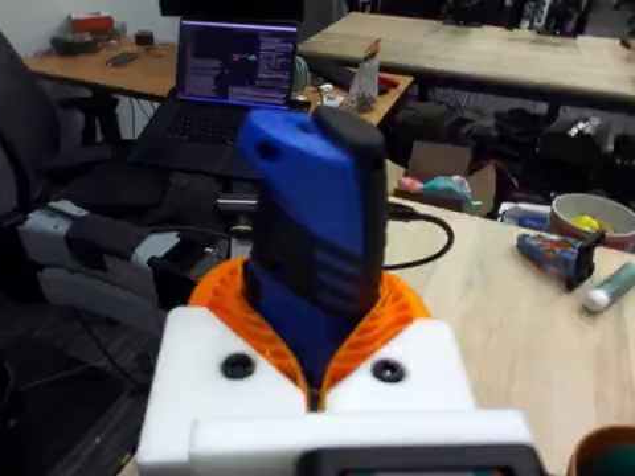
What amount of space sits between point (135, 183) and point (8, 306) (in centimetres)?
79.9

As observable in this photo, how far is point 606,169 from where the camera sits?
2.472m

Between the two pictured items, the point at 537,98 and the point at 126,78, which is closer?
the point at 126,78

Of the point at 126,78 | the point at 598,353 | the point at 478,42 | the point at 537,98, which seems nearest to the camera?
the point at 598,353

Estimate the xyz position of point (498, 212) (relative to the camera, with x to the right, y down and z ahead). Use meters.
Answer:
(0.429, -0.062, 1.168)

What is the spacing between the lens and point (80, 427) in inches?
58.84

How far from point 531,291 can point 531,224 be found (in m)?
0.401

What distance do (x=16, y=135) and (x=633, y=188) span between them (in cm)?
268.5

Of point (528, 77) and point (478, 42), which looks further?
point (478, 42)

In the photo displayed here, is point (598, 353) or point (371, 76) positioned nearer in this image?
point (598, 353)

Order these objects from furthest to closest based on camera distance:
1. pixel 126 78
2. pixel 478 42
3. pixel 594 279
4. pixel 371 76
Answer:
pixel 478 42 > pixel 126 78 > pixel 371 76 > pixel 594 279

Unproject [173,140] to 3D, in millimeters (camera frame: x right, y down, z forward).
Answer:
(-340, -231, 1132)

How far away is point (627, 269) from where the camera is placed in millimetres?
768

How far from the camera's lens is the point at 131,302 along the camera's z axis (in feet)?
1.700

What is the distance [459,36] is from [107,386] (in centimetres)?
228.6

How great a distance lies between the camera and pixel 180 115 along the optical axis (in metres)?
1.190

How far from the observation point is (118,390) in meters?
1.616

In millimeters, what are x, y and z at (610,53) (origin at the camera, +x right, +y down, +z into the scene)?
(1379, -872, 2310)

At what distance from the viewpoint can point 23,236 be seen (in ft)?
1.691

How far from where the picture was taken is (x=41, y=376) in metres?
1.638

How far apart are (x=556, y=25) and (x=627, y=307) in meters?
2.430

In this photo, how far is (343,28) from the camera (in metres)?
2.595

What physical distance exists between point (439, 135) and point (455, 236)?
197.5 centimetres
